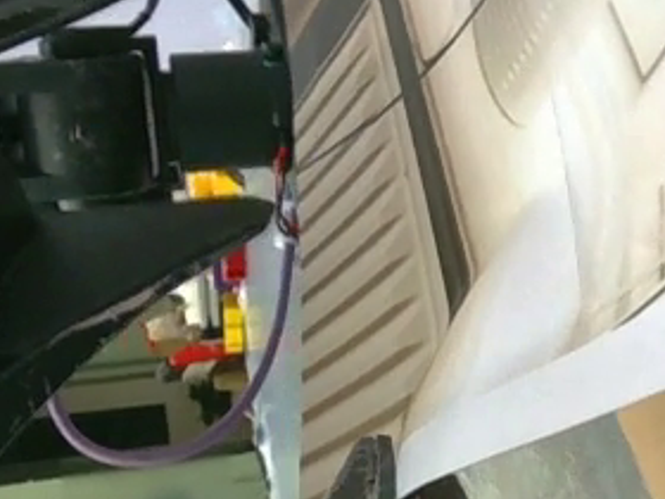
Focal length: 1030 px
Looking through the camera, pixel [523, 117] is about 17.0 centimetres away.
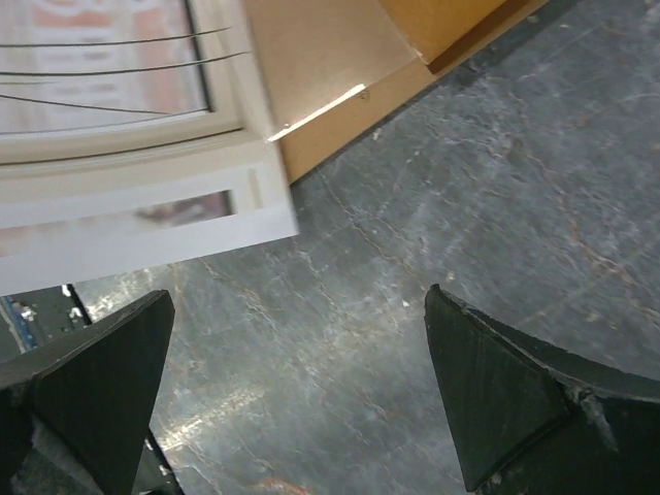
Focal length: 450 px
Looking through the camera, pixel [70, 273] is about 18.4 centimetres away.
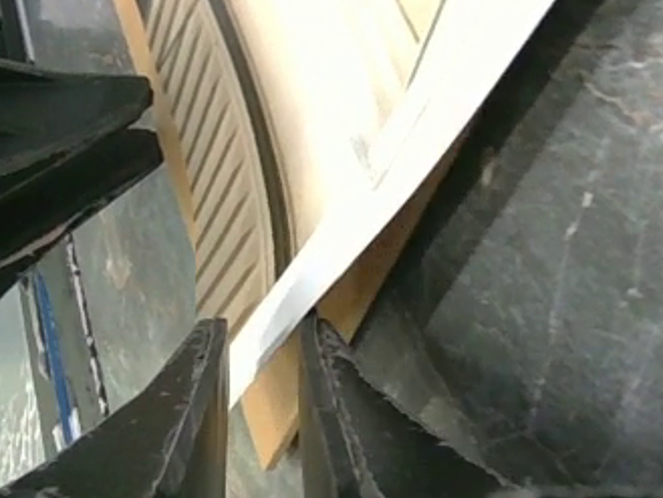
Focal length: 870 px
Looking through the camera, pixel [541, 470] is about 12.1 centimetres away.
